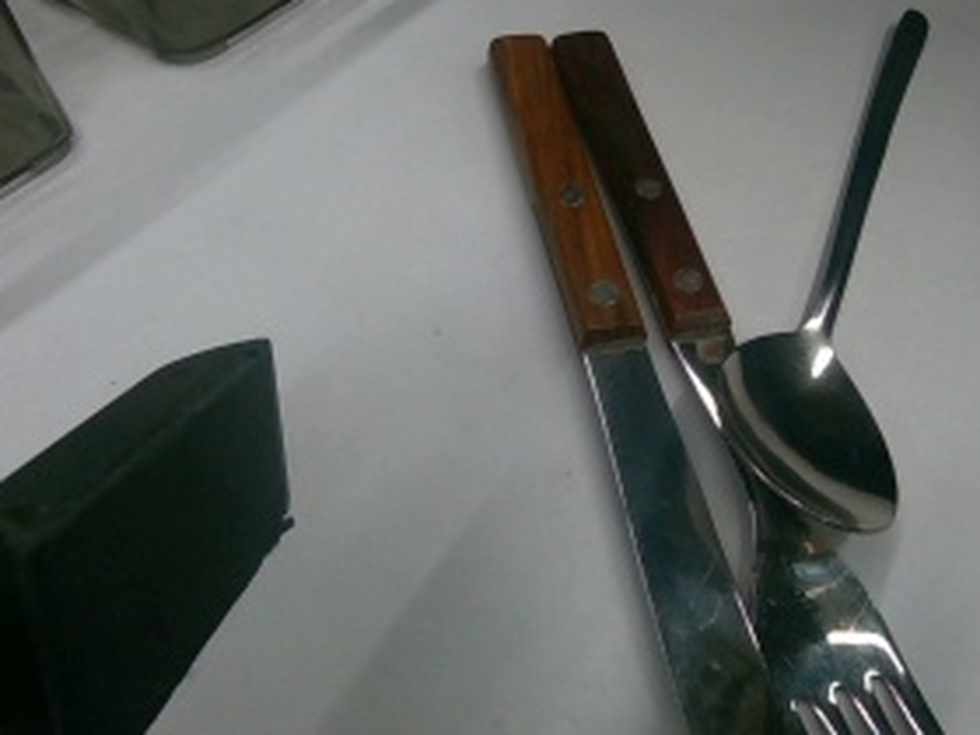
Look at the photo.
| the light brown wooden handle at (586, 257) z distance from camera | 6 in. |
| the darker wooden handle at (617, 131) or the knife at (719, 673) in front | The knife. |
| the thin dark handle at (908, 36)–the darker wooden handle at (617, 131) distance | 4 in. |
